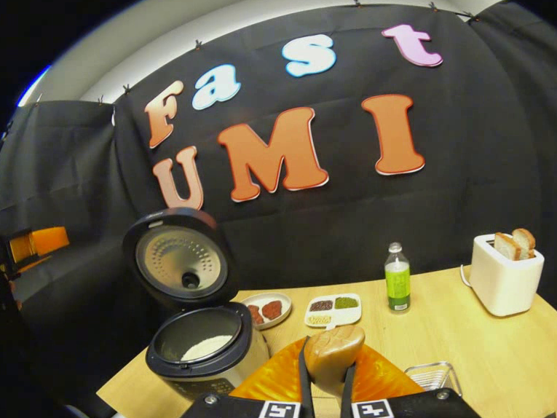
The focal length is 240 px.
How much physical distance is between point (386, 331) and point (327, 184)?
0.541 meters

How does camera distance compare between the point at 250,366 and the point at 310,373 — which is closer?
the point at 310,373

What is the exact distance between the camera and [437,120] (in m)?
0.606

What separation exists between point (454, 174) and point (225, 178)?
828 millimetres

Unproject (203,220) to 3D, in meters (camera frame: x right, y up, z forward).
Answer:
(-0.141, -0.021, 0.423)

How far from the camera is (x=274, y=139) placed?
79.3 centimetres

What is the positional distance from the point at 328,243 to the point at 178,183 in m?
0.703

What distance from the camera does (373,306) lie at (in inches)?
22.13

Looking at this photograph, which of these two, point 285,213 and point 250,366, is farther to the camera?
point 285,213

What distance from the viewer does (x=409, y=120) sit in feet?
2.106

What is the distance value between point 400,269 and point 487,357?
1.060 ft

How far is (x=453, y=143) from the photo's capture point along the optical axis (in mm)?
600

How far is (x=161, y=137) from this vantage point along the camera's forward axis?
0.966 m

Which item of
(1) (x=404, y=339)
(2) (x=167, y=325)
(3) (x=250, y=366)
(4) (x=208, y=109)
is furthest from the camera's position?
(4) (x=208, y=109)

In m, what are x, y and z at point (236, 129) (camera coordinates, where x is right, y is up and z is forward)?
(-0.167, 0.341, 0.832)

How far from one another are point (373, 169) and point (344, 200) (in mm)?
153

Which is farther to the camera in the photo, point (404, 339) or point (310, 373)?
point (404, 339)

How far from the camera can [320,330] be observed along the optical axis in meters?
0.515

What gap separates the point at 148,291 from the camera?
46.1cm

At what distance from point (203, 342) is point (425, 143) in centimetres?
92.5

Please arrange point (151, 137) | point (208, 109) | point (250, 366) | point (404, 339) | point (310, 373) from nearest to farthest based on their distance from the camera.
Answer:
point (310, 373), point (250, 366), point (404, 339), point (208, 109), point (151, 137)

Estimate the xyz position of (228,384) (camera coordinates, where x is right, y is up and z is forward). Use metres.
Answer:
(-0.105, -0.325, 0.282)

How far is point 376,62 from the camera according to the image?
2.092 feet
